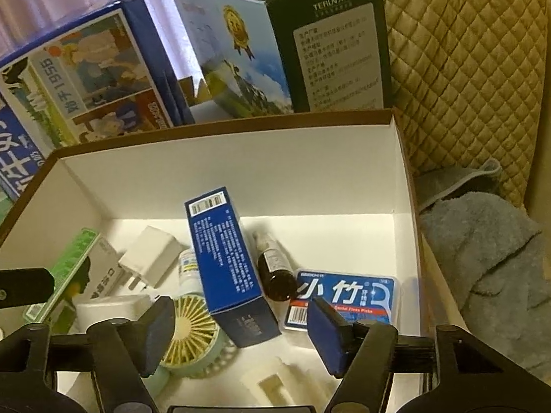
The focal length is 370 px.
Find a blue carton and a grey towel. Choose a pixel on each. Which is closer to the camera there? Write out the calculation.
Blue carton: pixel (237, 306), depth ≈ 24.3 cm
Grey towel: pixel (485, 245), depth ≈ 47.1 cm
Comparison: 24.3 < 47.1
Closer to the camera: blue carton
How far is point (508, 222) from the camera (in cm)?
48.0
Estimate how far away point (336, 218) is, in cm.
34.8
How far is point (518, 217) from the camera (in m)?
0.488
